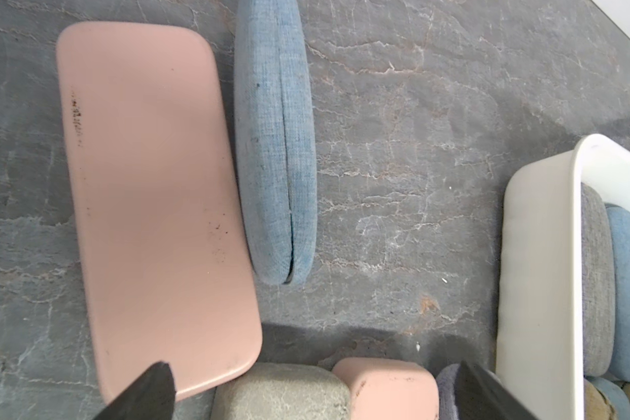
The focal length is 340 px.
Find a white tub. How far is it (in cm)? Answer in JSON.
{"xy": [540, 303], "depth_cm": 24.2}
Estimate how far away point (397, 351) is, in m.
0.239
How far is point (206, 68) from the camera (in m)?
0.174
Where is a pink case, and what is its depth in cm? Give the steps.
Position in the image: (172, 308)
Edge pixels: (129, 23), (186, 396)
Apparent size = √((186 − 129)² + (396 − 23)²) = 377 px
Actual size ≈ 16.2 cm
Distance from the camera = focal length × actual size / apparent size = 340 × 16.2 / 377 = 14.6 cm
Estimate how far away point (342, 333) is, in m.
0.221
